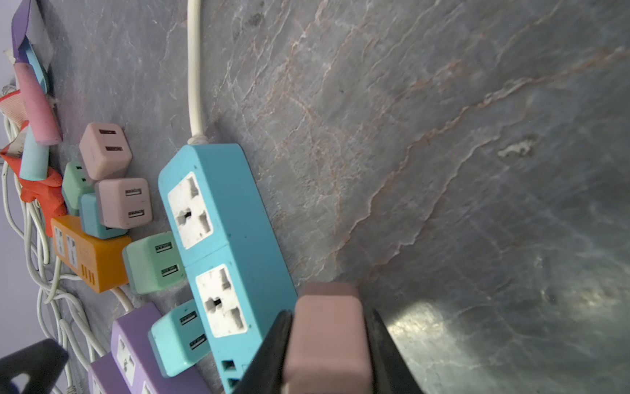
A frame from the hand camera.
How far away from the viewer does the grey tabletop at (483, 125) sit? Roughly 84 mm from the viewpoint.
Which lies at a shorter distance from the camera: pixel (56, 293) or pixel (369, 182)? Should be pixel (369, 182).
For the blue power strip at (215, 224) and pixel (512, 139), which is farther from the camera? The more distant is the blue power strip at (215, 224).
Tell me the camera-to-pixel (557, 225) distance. 77 mm, roughly.
